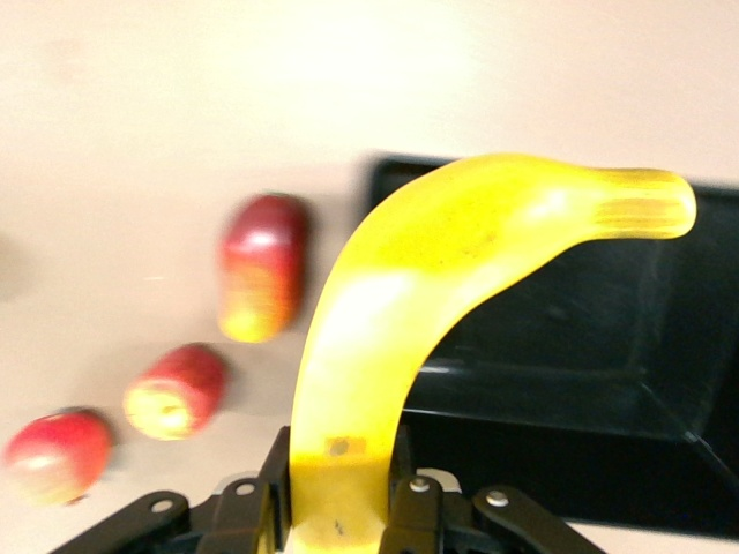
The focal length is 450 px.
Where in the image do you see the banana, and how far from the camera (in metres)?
[381, 335], 0.113 metres

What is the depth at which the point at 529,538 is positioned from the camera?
9.4 centimetres

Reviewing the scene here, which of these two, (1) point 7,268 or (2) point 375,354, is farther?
(1) point 7,268

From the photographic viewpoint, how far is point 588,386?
0.388m

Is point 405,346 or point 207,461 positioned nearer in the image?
point 405,346

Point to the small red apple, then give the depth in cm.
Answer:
(177,391), 34.6 cm

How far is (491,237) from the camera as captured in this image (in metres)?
0.106

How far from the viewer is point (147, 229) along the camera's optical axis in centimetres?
36.6

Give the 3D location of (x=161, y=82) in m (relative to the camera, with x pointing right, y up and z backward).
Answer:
(-0.156, 0.147, -0.327)

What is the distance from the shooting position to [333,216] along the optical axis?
0.353m

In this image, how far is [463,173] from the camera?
0.369 feet

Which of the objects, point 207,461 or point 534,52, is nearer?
point 534,52

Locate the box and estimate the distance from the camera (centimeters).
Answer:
[577,382], 38.8 centimeters

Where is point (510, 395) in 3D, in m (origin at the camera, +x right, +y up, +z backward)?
(0.122, -0.101, -0.396)

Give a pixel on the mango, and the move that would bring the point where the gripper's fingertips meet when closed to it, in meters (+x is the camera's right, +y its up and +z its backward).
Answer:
(263, 283), offset (-0.067, 0.061, -0.151)

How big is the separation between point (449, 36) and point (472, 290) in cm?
26.1

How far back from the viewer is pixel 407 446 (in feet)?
0.467

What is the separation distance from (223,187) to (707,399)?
1.458ft

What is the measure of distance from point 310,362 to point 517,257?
60 millimetres

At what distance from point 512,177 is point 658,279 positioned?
1.027 feet

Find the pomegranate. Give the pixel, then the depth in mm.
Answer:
[58,454], 379 mm

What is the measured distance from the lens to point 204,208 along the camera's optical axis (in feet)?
1.172
